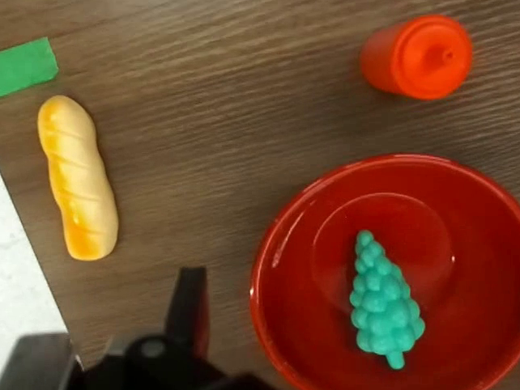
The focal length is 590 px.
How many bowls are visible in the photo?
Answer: There is one bowl visible in the photo.
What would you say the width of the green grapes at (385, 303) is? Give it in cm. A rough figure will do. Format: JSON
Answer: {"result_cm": 4}
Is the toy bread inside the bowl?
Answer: No, the toy bread is lying on the wood-grain surface outside the bowl.
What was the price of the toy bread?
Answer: The photo cannot show its price.
